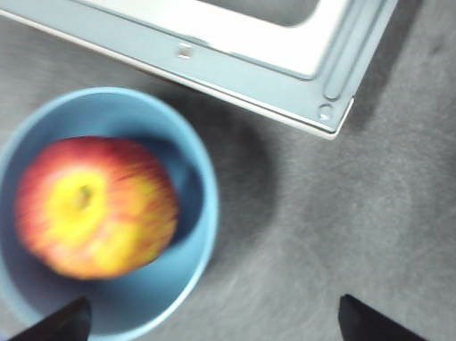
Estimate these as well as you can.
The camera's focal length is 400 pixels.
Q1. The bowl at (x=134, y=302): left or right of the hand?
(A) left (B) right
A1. A

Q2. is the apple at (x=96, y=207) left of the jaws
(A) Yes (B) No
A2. A

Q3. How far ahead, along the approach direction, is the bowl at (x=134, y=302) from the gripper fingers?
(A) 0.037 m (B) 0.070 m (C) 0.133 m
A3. B

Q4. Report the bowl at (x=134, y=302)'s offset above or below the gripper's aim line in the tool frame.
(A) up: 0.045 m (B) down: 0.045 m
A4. B

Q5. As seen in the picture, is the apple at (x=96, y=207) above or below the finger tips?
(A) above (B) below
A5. A

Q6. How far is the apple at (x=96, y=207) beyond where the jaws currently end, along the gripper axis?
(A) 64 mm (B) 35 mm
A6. A

